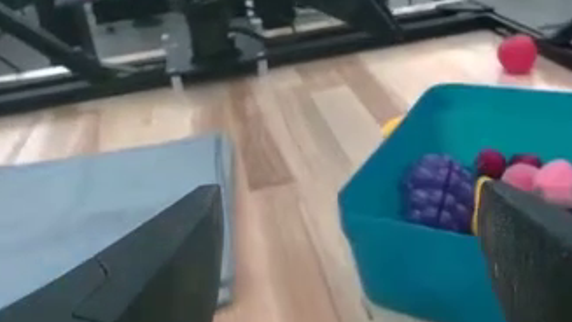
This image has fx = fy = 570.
Input: For this image, is pixel (97, 177) less than 96 cm away from the camera?
Output: yes
Input: Checking: how far is pixel (156, 254) from my camera right now (cm)? No need to be exact.
Output: 8 cm
Input: Pixel (37, 217): less than 30 cm from camera?
Output: no
Input: Which object has the greater depth, pixel (170, 119) or pixel (151, 205)?
Output: pixel (170, 119)
Input: Which is nearer in depth, pixel (184, 170) or pixel (466, 51)?
Output: pixel (184, 170)
